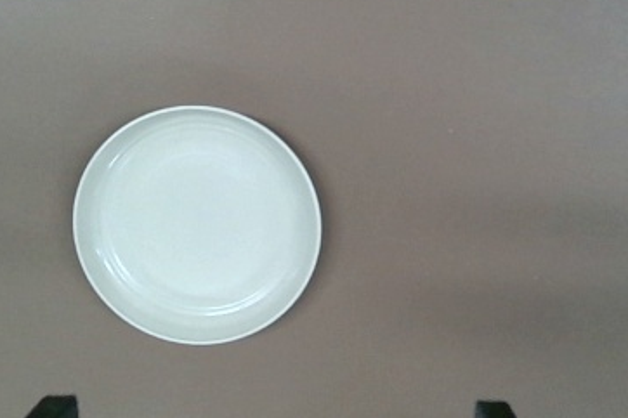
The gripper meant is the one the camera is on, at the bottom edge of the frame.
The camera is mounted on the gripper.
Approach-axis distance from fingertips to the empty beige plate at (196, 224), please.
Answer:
It's 39.3 centimeters.
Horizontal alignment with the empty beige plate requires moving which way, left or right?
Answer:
It's left for the empty beige plate.
